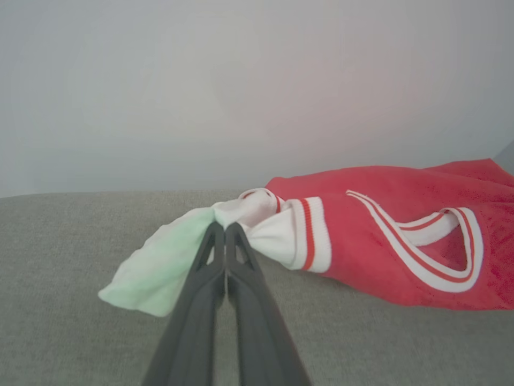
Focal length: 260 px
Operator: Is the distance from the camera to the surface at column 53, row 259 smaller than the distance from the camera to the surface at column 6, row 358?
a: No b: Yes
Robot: a
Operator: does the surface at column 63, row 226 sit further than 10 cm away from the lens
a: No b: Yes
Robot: b
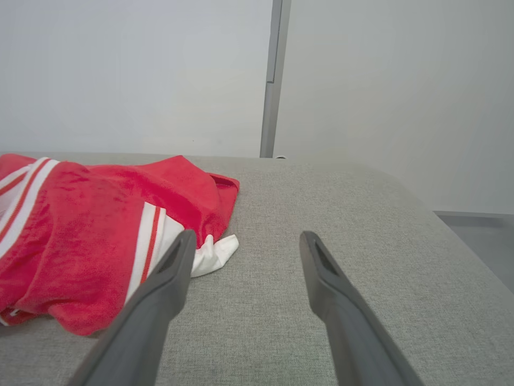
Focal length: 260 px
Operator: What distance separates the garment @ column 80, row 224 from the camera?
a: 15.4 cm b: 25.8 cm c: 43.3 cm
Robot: a
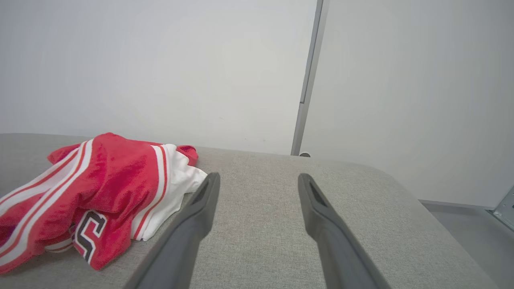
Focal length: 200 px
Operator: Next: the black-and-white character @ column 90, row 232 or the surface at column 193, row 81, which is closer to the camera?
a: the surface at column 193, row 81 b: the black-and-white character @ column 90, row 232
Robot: b
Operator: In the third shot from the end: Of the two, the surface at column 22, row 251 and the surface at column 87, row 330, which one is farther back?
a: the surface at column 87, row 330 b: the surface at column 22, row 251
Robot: b
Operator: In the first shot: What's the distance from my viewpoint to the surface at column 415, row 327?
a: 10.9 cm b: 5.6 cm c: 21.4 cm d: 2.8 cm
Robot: c
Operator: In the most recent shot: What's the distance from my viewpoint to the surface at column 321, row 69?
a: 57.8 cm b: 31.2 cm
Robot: a
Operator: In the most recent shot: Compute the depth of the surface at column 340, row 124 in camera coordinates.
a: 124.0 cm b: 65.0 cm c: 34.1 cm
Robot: b
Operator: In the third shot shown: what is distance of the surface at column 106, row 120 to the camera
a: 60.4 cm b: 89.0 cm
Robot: a
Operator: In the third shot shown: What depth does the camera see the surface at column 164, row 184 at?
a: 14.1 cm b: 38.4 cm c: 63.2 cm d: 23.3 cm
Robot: d
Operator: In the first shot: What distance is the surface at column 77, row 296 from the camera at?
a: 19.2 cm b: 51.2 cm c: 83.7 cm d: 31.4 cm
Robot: a
